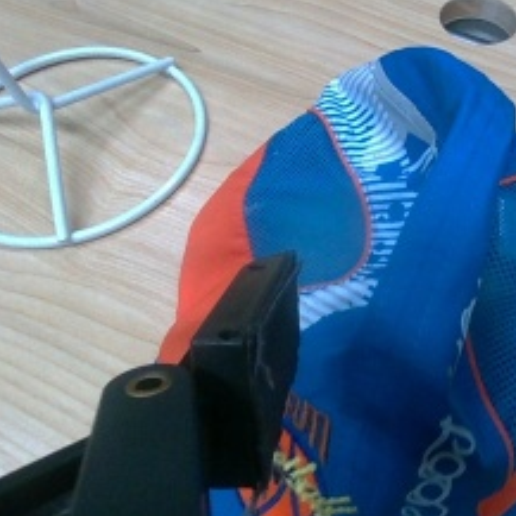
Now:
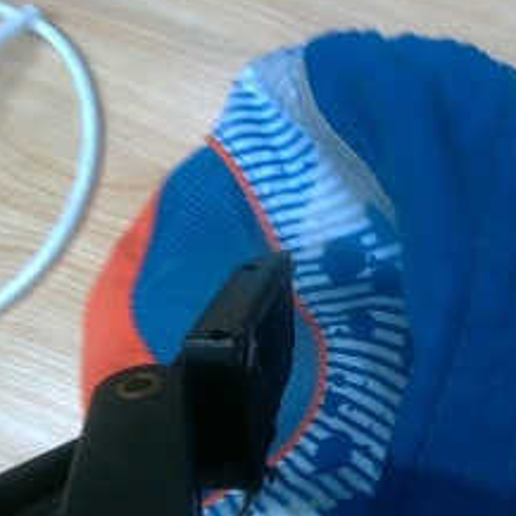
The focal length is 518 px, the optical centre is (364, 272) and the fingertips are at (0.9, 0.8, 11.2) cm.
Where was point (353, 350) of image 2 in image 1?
[390, 228]
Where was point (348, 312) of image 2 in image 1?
[389, 202]
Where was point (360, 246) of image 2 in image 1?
[398, 166]
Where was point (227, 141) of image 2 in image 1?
[323, 109]
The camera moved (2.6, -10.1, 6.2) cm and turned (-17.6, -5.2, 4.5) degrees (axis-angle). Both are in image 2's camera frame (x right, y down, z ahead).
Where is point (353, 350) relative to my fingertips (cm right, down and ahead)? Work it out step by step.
Match in image 1: (390, 228)
Lens distortion: small
Without the rotation = (390, 228) rotated by (17.6, 5.2, -4.5) degrees = (431, 53)
Parallax in y = 53 - 350 = -297 px
Pixels from centre = 53 - 272 = -219 px
Depth = (focal length * move down - pixels from centre * move ahead) / parallax = (518 * (-10.1) - (-219) * 6.2) / (-297) = (-5231.8 - (-1357.8)) / (-297) = -3874 / (-297) = 13.0 cm
Right of the camera = (x - centre x) * depth / focal length = (353 - 364) * 13.0 / 518 = -0.3 cm
Down from the camera = (y - centre y) * depth / focal length = (350 - 272) * 13.0 / 518 = 2.0 cm
Offset = (right, down, depth) - fingertips = (-0.3, 2.0, 13.0) - (0.9, 0.8, 11.2) = (-1.2, 1.2, 1.8) cm
Between the fingers? maybe
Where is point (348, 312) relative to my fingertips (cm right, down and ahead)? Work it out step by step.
Match in image 1: (389, 202)
Lens distortion: small
Without the rotation = (389, 202) rotated by (17.6, 5.2, -4.5) degrees = (429, 22)
Parallax in y = 22 - 312 = -290 px
Pixels from centre = 22 - 272 = -250 px
Depth = (focal length * move down - pixels from centre * move ahead) / parallax = (518 * (-10.1) - (-250) * 6.2) / (-290) = (-5231.8 - (-1550)) / (-290) = -3681.8 / (-290) = 12.7 cm
Right of the camera = (x - centre x) * depth / focal length = (348 - 364) * 12.7 / 518 = -0.4 cm
Down from the camera = (y - centre y) * depth / focal length = (312 - 272) * 12.7 / 518 = 1.0 cm
Offset = (right, down, depth) - fingertips = (-0.4, 1.0, 12.7) - (0.9, 0.8, 11.2) = (-1.3, 0.2, 1.5) cm
Between the fingers? maybe
